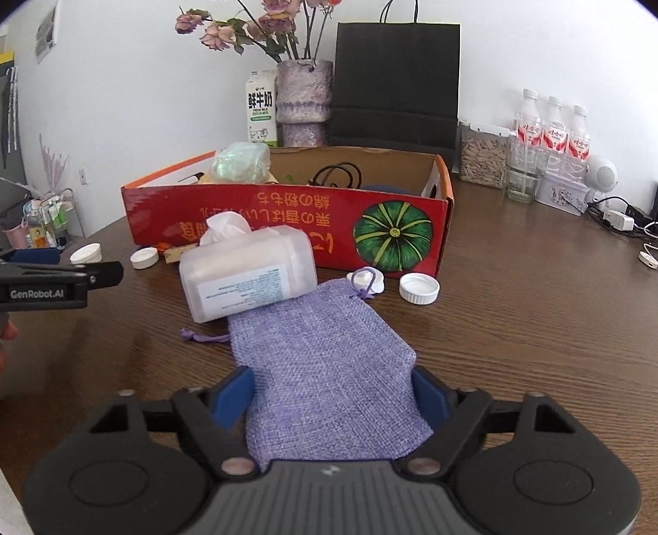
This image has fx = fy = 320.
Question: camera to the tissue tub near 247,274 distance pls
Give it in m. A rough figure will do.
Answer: 0.18

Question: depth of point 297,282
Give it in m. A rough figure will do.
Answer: 0.20

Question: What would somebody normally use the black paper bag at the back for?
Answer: Carrying shopping or gifts

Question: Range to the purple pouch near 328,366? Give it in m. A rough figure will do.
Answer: 0.15

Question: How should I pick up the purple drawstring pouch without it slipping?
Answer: Pinch a fold of the fabric firmly and lift it slowly.

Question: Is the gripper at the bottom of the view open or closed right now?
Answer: The gripper is open, with its two jaws spread apart.

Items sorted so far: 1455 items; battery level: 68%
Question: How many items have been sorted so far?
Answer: So far, 1455 items have been sorted.

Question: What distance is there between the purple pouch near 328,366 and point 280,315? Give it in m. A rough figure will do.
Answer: 0.06

